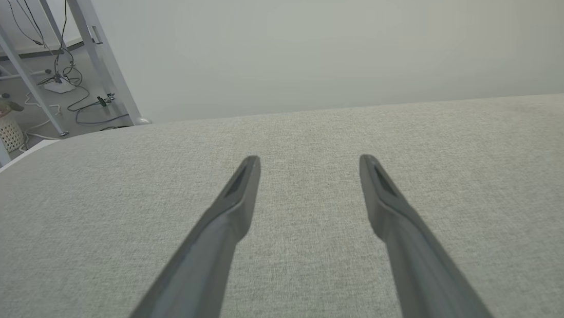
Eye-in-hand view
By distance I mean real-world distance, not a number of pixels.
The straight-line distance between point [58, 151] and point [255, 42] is 36.8cm.
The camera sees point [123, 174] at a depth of 26.5cm.
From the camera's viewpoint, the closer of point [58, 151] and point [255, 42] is point [58, 151].
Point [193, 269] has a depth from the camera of 6.5cm.
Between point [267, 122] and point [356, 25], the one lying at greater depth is point [356, 25].
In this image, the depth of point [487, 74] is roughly 51.4cm.
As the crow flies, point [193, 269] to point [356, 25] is 52.7cm.
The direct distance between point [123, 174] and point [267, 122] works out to 16.9cm.
